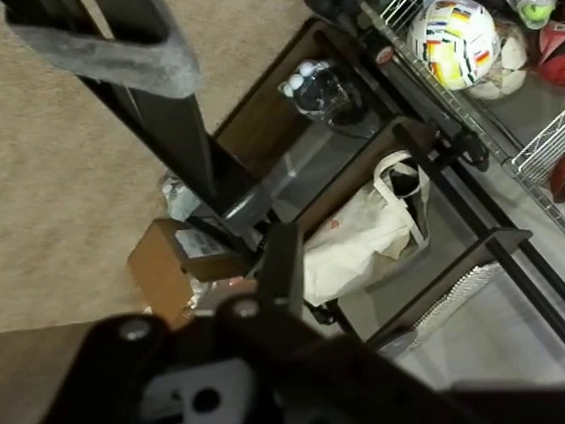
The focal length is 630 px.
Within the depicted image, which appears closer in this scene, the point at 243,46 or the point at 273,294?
the point at 273,294

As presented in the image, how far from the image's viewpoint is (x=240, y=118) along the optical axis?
1618mm

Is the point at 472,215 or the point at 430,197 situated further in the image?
the point at 430,197

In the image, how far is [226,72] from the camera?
1.519m

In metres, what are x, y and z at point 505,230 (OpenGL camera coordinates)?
(0.446, -0.038, -1.220)

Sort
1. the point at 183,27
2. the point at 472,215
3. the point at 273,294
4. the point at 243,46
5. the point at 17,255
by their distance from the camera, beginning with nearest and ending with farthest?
the point at 273,294 < the point at 472,215 < the point at 183,27 < the point at 243,46 < the point at 17,255

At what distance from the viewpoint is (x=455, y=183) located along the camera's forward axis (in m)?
1.379

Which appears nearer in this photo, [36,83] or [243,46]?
[36,83]

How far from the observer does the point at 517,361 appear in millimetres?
1337

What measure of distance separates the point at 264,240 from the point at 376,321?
0.380 meters

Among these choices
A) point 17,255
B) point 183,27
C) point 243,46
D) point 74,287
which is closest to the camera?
point 183,27

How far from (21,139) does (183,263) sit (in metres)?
0.478

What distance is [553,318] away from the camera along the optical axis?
115.0cm

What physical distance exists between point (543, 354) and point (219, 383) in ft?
4.373

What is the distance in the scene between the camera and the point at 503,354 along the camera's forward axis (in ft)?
4.476

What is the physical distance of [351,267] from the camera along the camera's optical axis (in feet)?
4.928

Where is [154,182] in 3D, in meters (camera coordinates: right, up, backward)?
(-0.335, 0.080, -1.724)

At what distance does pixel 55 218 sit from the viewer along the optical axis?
1637 millimetres

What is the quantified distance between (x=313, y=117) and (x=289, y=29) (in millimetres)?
218

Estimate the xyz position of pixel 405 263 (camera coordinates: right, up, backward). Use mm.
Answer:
(290, -121, -1469)

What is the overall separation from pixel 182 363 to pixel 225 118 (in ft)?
5.119

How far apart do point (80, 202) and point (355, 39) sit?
2.593ft

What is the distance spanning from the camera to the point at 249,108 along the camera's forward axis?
5.270 feet
